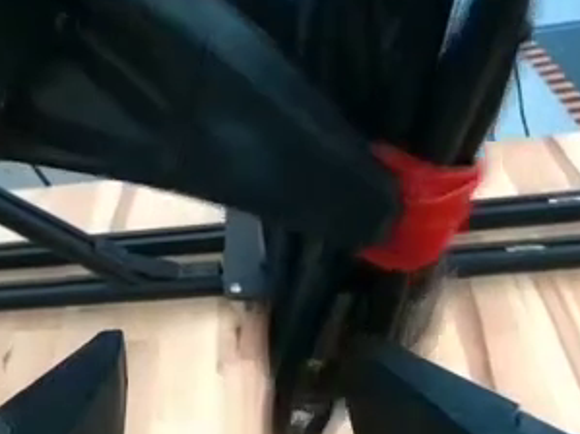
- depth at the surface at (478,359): 0.489 meters
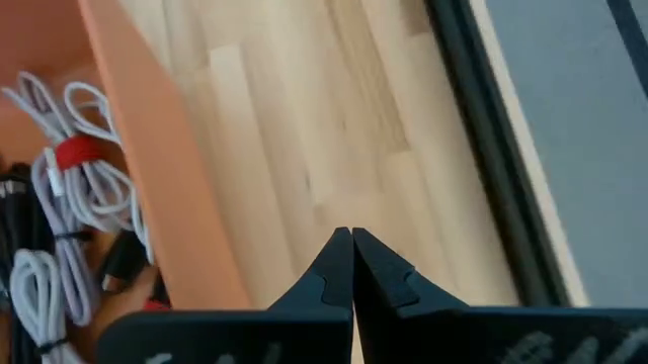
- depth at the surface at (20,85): 0.214 meters
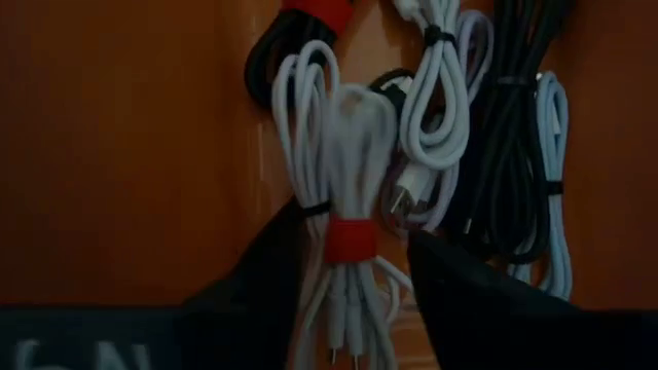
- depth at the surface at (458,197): 0.140 meters
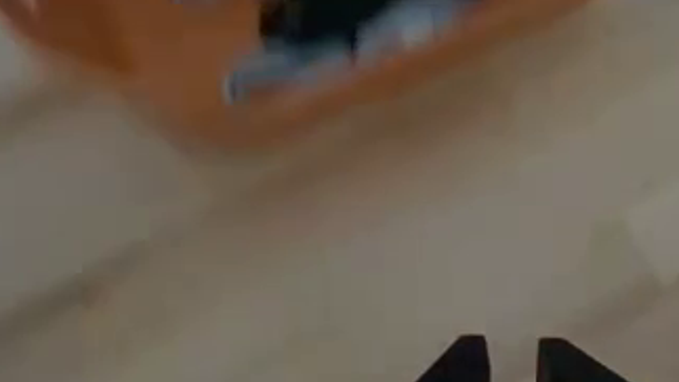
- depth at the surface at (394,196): 0.328 meters
